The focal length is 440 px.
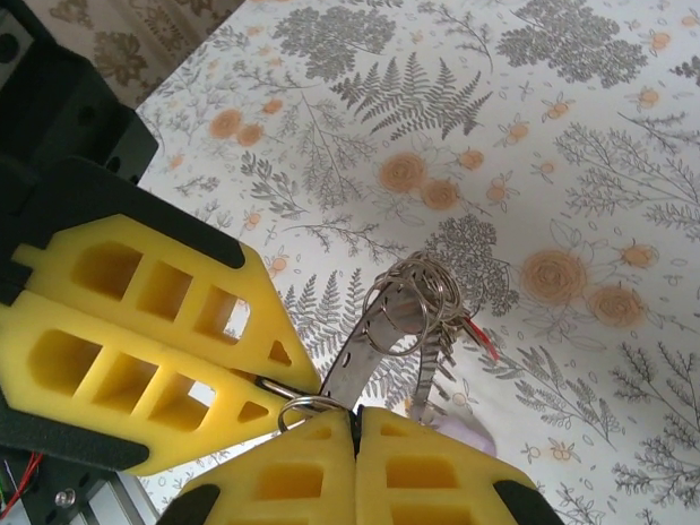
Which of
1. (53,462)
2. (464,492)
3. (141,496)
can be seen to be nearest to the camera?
(464,492)

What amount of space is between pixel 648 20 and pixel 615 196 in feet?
0.558

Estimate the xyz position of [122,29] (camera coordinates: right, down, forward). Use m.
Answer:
(-0.291, -0.297, 0.559)

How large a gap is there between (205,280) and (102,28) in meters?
0.607

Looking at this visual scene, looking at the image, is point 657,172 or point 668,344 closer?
point 668,344

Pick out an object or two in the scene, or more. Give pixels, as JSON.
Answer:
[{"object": "keys", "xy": [435, 355]}]

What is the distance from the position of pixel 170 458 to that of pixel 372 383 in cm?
23.2

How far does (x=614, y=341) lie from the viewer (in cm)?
27.1

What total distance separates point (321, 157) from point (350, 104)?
0.211 feet

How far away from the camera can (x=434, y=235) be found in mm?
340

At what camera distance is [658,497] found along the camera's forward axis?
0.768ft

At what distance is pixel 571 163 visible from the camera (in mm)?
329

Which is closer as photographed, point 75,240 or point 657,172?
point 75,240

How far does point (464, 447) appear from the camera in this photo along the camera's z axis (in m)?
0.072

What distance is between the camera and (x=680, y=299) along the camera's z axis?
0.884 feet

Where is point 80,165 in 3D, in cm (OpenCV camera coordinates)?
(-5.0, -1.8, 8.1)

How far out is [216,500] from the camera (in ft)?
0.195

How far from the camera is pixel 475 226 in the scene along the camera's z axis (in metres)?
0.333
